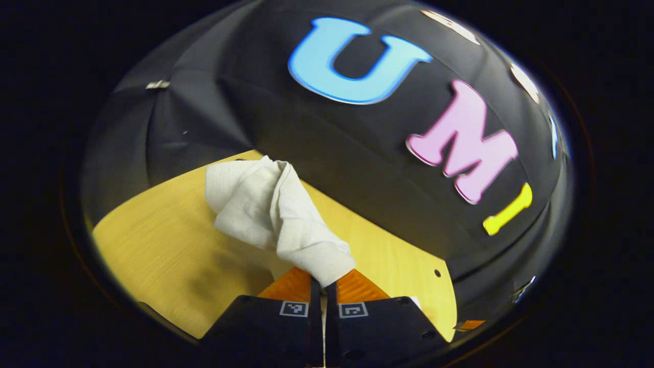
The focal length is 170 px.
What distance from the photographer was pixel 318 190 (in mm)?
518

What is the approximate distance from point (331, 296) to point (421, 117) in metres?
0.365

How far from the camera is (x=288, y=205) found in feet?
0.444

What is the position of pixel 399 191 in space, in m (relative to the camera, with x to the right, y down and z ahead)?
(0.189, 0.015, 0.390)

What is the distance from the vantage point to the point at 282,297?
0.233 ft

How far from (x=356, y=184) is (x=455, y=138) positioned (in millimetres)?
291

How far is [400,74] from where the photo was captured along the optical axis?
0.739 feet

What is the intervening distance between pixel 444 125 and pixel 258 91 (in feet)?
1.552

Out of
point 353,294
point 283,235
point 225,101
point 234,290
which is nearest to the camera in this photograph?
point 353,294

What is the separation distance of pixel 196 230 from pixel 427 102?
538mm

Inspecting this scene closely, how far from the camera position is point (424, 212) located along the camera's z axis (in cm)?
39.2

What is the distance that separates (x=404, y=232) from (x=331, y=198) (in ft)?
0.908

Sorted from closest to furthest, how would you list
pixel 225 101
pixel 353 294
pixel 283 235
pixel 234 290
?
pixel 353 294 → pixel 283 235 → pixel 234 290 → pixel 225 101

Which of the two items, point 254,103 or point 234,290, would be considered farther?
point 254,103

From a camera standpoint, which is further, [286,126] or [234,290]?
[286,126]

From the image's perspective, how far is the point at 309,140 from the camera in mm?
409

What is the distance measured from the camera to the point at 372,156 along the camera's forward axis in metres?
0.367

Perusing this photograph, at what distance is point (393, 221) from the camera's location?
462 mm

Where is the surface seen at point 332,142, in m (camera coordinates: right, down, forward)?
(0.016, -0.121, 0.388)

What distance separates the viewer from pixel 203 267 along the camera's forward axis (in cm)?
17.7

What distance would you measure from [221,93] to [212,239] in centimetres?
46.4

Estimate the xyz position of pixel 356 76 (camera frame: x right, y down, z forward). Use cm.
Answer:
(6.3, -25.4, 25.9)

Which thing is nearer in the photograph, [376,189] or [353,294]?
[353,294]
